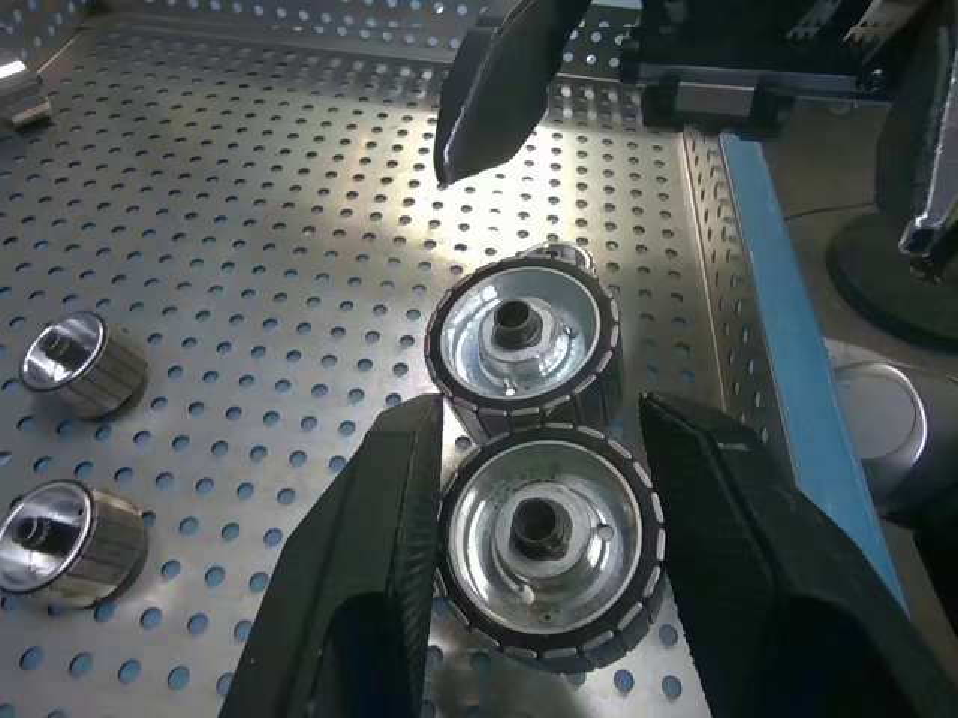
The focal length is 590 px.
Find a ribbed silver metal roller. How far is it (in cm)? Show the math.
Position in the image: (81, 362)
Opposite edges: (62, 400), (110, 327)
Size in the image = sqrt((110 - 62)^2 + (400 - 327)^2) = 87 px
Real size ≈ 3.2 cm
Distance = focal length * real size / size in the image = 590 * 3.2 / 87 = 21.7 cm
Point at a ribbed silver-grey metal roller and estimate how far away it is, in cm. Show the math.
Position in the image: (524, 340)
Opposite edges: (425, 355), (619, 336)
Size in the image = sqrt((619 - 425)^2 + (355 - 336)^2) = 195 px
Real size ≈ 4.0 cm
Distance = focal length * real size / size in the image = 590 * 4.0 / 195 = 12.1 cm
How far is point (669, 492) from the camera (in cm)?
10.0
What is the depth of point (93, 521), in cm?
17.3
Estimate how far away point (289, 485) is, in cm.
21.1
